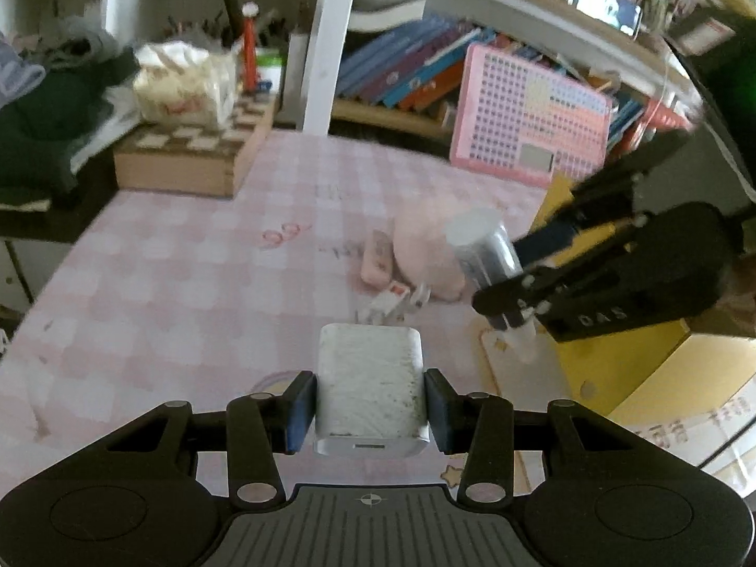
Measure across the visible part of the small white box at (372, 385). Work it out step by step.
Real size ≈ 5.2 cm
Edges: (372, 326), (372, 458)
Size in the image = 458 - 326 = 132 px
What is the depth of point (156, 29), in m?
0.610
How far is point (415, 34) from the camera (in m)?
0.559
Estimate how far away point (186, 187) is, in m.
0.376
